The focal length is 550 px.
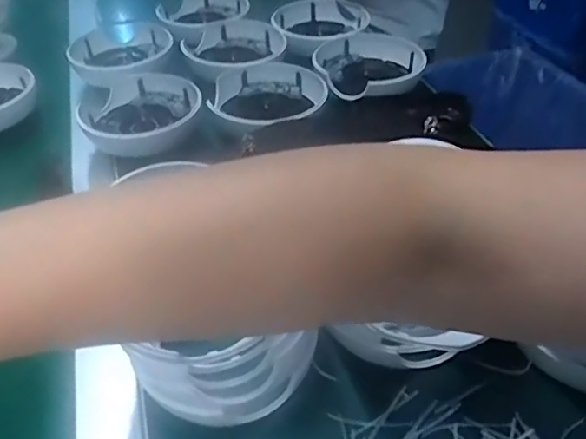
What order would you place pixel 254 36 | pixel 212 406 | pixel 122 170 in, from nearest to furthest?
pixel 212 406, pixel 122 170, pixel 254 36

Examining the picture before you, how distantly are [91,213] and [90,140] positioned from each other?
0.362 m

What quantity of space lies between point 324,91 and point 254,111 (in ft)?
0.243

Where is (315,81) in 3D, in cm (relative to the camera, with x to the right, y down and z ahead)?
(2.3, -14.1, 56.2)

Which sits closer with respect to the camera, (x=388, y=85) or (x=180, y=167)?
(x=180, y=167)

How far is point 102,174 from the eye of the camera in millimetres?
521

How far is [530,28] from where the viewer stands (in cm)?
160.5

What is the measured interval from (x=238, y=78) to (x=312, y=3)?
0.690 ft

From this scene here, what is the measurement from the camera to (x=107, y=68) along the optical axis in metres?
0.587

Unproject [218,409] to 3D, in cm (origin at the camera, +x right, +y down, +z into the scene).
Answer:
(-4.2, 10.5, 30.3)

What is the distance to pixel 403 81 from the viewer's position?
541 mm

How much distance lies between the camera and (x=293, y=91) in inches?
22.52

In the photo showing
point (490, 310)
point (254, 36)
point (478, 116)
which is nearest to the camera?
point (490, 310)

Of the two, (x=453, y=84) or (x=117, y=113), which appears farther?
(x=453, y=84)

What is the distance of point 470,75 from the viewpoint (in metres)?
1.004

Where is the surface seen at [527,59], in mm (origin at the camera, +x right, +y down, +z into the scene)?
(414, -283, 978)

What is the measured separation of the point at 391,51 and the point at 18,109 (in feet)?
1.354

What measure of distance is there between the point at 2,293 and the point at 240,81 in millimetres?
426

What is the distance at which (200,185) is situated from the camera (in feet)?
0.601

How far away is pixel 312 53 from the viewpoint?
608 mm

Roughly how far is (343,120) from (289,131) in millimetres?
77

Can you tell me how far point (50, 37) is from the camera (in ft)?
3.942
